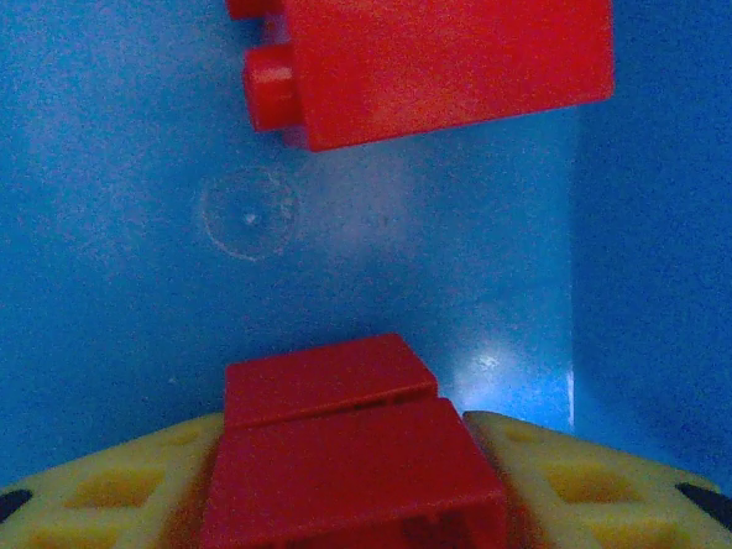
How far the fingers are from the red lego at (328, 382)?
0.6 inches
